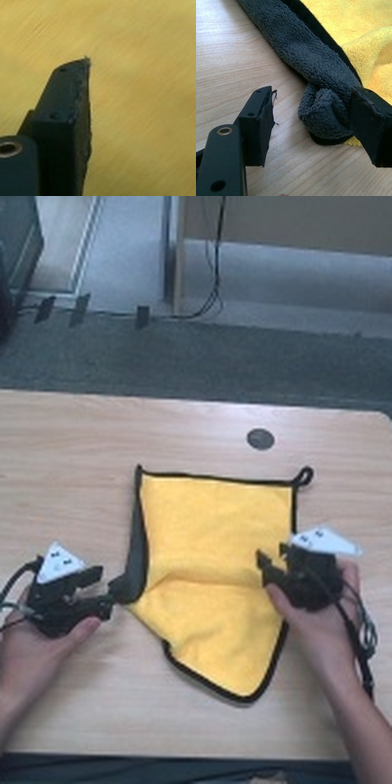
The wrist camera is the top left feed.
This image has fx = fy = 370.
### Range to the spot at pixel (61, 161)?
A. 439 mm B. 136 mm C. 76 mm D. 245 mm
C. 76 mm

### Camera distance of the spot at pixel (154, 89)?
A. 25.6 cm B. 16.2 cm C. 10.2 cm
B. 16.2 cm

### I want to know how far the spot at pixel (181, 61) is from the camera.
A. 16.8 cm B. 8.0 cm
A. 16.8 cm

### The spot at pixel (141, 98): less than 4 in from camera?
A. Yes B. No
B. No

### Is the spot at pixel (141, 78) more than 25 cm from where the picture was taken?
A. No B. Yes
A. No

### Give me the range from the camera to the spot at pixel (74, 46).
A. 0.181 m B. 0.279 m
A. 0.181 m

